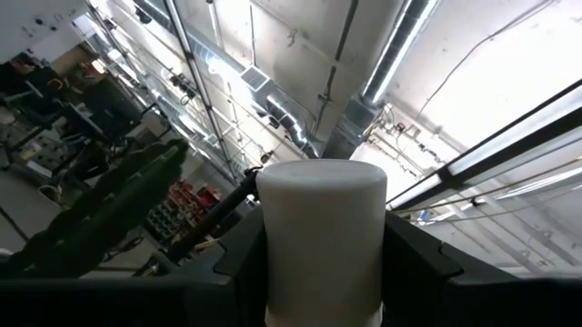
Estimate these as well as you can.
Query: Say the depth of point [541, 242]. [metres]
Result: 2.93 m
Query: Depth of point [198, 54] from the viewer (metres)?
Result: 4.16 m
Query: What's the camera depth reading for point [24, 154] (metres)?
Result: 3.63 m
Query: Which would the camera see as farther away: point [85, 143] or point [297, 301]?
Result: Point [85, 143]
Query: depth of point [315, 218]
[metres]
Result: 0.08 m
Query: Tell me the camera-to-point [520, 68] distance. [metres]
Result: 1.96 m
